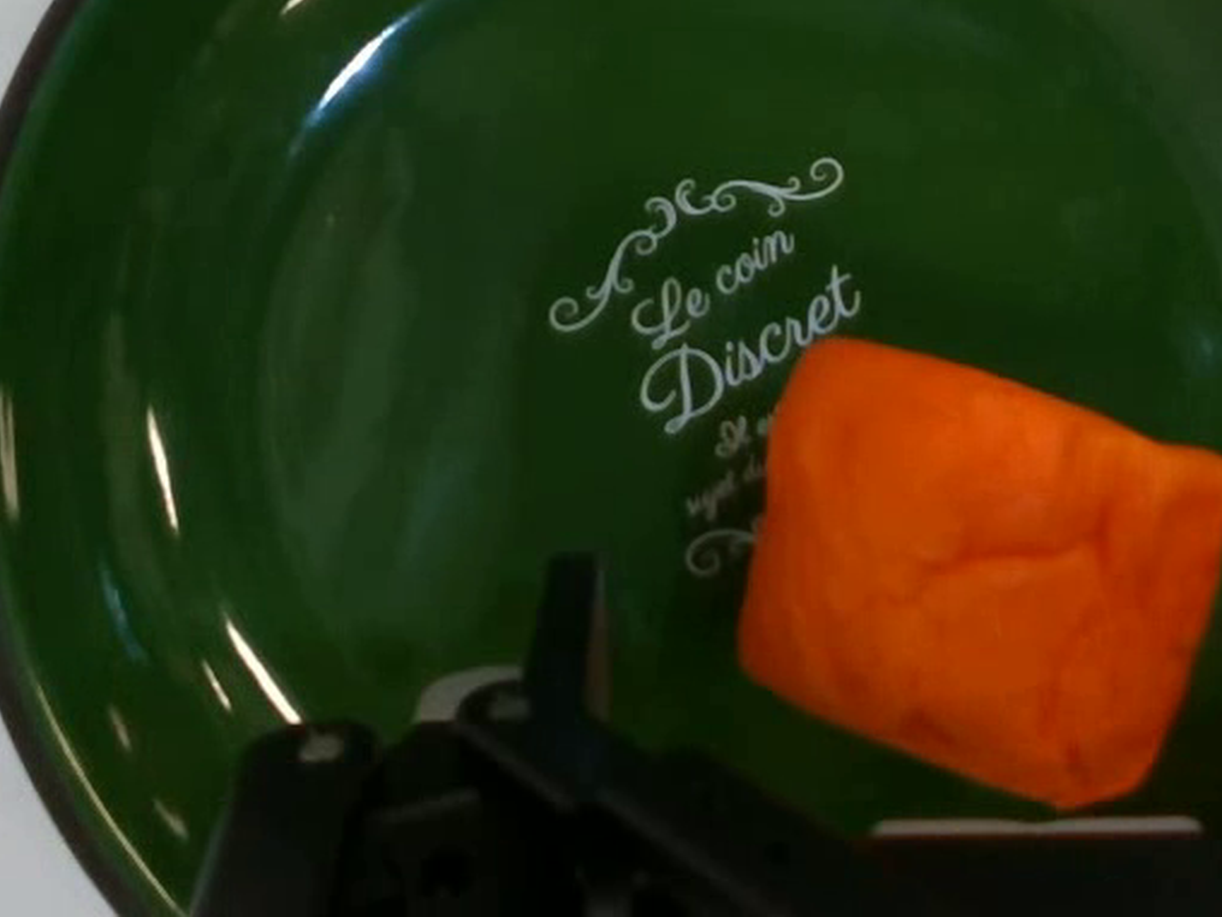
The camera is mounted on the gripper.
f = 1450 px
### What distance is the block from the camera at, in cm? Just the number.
17.3

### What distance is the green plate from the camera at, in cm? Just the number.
23.1

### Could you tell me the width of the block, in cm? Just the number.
5.6

